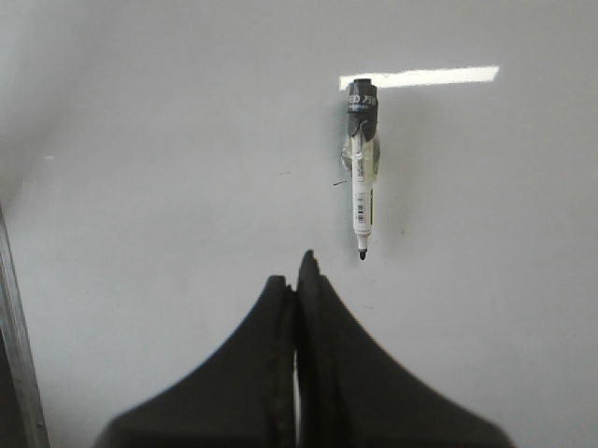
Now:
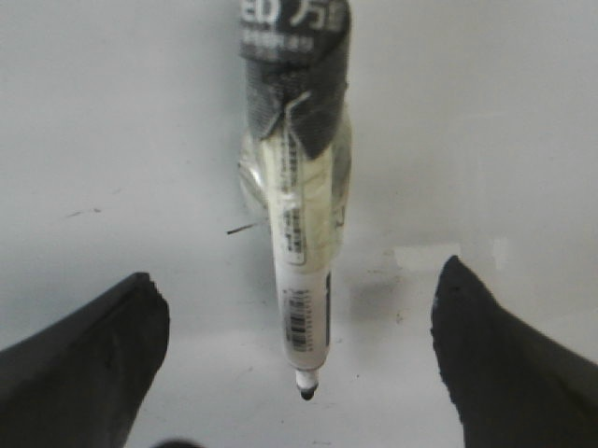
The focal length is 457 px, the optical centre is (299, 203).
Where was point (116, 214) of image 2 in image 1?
[295, 173]
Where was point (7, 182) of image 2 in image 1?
[262, 159]
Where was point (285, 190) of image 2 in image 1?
[358, 153]
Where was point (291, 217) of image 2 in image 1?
[359, 162]
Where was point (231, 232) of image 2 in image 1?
[335, 184]
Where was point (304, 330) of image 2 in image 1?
[362, 212]
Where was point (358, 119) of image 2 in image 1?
[382, 140]
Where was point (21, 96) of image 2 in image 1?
[274, 130]
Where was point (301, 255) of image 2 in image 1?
[362, 177]
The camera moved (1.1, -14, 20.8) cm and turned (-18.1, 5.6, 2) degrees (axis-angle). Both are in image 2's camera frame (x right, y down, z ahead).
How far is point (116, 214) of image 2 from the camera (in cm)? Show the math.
Same point in image 1: (295, 173)
Lens distortion: small
Without the rotation = (295, 173) rotated by (18.1, -5.6, -2) degrees = (244, 20)
Parallax in y = 20 - 214 = -194 px
Pixels from centre = 20 - 203 = -183 px
Depth = (focal length × move down - pixels from centre × move ahead) / parallax = (457 × (-14) - (-183) × 20.8) / (-194) = (-6398 - (-3806.4)) / (-194) = -2591.6 / (-194) = 13.4 cm
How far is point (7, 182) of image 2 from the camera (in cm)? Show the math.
Same point in image 1: (262, 159)
Lens distortion: small
Without the rotation = (262, 159) rotated by (18.1, -5.6, -2) degrees = (207, 4)
Parallax in x = 207 - 7 = 200 px
Pixels from centre = 207 - 299 = -92 px
Depth = (focal length × move right - pixels from centre × move ahead) / parallax = (457 × 1.1 - (-92) × 20.8) / 200 = (502.7 - (-1913.6)) / 200 = 2416.3 / 200 = 12.1 cm
